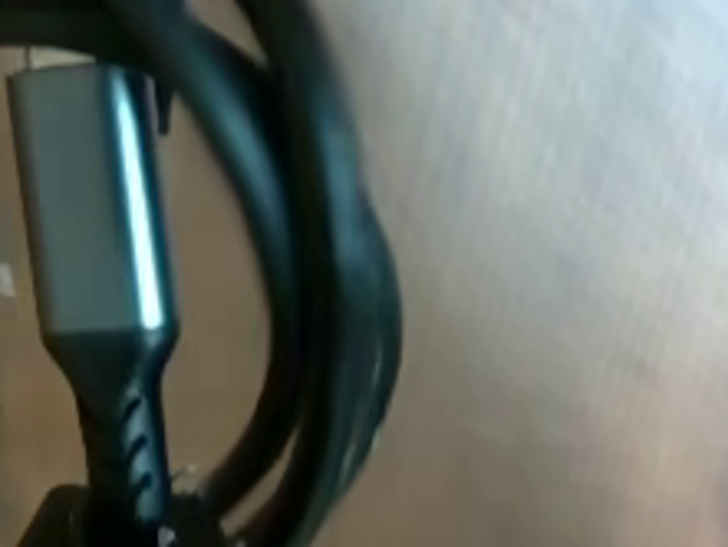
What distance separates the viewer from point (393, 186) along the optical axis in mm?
188

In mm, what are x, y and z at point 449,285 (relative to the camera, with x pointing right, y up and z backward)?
(14, -2, -197)

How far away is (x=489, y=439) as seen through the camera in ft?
0.69

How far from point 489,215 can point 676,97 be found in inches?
1.45

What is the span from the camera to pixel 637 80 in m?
0.19

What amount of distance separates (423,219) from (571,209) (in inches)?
1.01

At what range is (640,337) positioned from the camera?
0.21m

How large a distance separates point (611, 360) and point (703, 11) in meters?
0.06

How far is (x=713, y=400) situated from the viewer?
214 mm

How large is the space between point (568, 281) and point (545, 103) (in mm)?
33

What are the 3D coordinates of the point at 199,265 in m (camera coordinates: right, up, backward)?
(-0.029, 0.001, -0.186)

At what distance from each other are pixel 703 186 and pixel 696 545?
0.07 meters

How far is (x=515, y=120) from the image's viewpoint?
0.617 ft

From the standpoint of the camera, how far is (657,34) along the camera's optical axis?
188 millimetres

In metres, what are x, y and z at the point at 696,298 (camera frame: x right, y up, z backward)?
(0.057, -0.004, -0.206)

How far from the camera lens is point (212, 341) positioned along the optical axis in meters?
0.19

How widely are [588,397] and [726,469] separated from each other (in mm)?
31

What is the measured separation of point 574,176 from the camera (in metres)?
0.19
